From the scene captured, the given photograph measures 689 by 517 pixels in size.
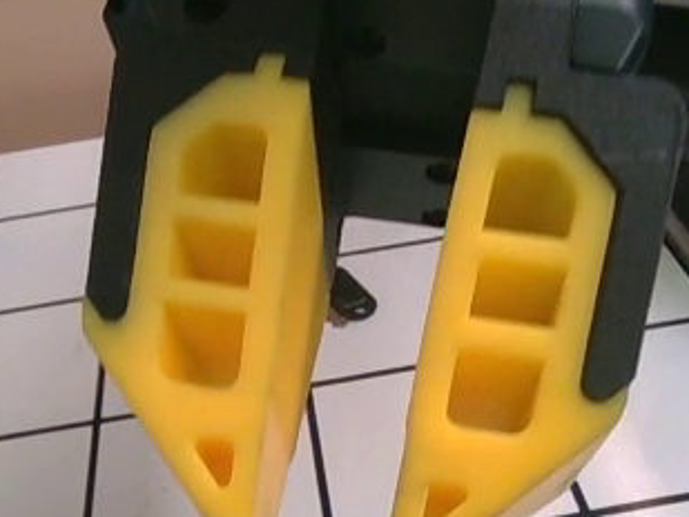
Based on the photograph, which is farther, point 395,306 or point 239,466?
point 395,306

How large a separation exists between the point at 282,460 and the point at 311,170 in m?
0.040

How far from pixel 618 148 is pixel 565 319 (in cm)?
2.2

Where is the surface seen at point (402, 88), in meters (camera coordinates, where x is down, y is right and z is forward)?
(-0.027, 0.009, 0.145)

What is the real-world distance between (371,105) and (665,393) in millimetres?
284

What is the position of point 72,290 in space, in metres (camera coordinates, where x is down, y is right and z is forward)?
(0.019, -0.153, 0.496)

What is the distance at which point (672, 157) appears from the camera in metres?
0.109

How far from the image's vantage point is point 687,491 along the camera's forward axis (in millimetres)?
341

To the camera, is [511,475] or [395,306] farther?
[395,306]

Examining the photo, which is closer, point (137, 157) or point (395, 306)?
point (137, 157)

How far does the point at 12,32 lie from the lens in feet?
2.148

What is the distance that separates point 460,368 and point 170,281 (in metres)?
0.038

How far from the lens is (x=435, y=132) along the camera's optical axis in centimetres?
15.4

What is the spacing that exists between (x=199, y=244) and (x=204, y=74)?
22 mm

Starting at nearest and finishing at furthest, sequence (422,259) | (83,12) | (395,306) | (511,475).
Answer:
(511,475) → (395,306) → (422,259) → (83,12)

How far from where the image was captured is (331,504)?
0.353 metres

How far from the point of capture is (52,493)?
373 millimetres

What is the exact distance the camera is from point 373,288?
0.467 metres

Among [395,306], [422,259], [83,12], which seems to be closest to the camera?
[395,306]

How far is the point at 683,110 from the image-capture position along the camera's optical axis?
0.361ft

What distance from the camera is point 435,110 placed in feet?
0.490

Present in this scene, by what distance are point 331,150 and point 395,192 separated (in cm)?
2.9

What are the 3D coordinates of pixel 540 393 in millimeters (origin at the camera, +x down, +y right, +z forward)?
(16, 24, 105)
